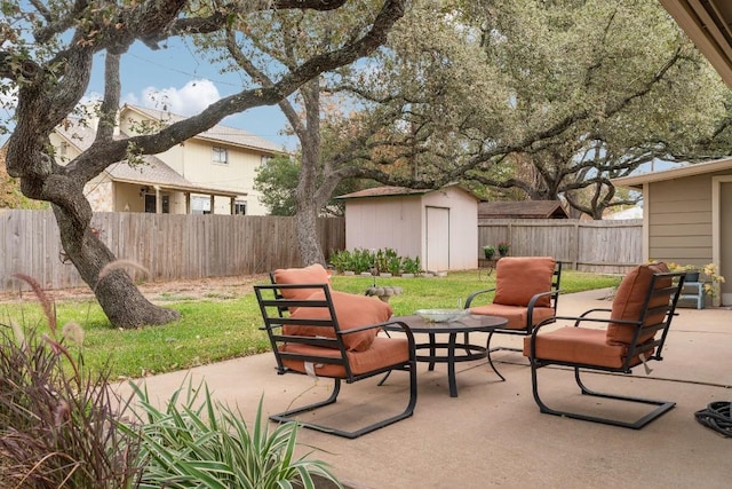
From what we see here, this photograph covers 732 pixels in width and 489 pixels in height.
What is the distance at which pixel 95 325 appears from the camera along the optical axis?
773 centimetres

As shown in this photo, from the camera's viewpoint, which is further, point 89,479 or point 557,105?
point 557,105

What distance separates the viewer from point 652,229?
10.4 meters

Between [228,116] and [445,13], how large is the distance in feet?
27.6

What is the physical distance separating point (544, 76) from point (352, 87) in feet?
16.5

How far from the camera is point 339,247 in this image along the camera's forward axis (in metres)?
20.0

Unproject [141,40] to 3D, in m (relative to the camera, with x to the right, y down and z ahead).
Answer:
(-2.23, -2.02, 6.05)

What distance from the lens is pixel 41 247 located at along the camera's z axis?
12.4 meters

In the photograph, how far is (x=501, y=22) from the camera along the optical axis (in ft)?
46.4

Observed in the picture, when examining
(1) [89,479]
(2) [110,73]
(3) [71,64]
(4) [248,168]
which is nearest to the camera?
(1) [89,479]

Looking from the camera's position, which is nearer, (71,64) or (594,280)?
(71,64)

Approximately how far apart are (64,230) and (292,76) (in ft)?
11.1

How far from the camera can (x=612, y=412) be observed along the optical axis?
404 cm

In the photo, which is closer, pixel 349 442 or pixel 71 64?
pixel 349 442

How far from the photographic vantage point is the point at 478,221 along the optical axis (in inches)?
832

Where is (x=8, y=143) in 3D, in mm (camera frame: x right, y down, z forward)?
(-3763, -1060, 6418)

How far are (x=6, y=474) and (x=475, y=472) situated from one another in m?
2.05

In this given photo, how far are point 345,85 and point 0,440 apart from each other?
14548 millimetres

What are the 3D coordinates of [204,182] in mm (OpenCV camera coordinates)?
(-6177, -2357, 23266)

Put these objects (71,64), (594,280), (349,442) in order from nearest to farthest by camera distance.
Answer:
(349,442)
(71,64)
(594,280)

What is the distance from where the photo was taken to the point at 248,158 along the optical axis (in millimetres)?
25406

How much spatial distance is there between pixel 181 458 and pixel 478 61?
533 inches

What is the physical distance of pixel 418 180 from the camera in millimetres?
16891
